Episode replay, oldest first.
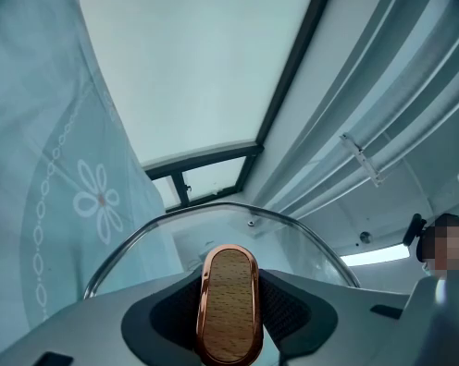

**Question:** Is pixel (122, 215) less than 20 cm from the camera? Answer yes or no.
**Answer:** No

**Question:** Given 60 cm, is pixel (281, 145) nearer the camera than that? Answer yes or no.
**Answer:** No

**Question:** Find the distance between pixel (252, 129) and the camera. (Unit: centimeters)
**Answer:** 133.1 cm

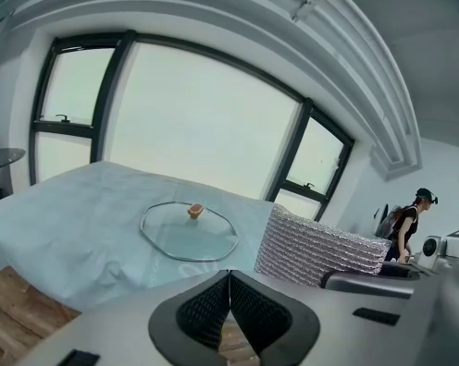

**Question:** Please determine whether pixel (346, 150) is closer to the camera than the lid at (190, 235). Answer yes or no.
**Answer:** No

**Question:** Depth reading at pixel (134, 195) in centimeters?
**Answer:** 47.6 cm

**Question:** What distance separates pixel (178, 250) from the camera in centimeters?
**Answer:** 29.6 cm

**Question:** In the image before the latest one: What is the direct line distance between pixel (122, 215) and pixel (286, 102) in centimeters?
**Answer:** 129.0 cm

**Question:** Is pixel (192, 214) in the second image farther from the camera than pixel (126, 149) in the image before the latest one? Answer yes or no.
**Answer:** No

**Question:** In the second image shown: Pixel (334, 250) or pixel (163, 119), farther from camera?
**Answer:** Pixel (163, 119)

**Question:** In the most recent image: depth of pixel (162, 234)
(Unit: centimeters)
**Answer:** 33.2 cm

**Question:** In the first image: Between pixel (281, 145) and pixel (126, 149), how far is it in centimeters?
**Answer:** 117.4 cm

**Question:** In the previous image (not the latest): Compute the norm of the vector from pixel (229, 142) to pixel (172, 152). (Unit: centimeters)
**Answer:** 53.0 cm

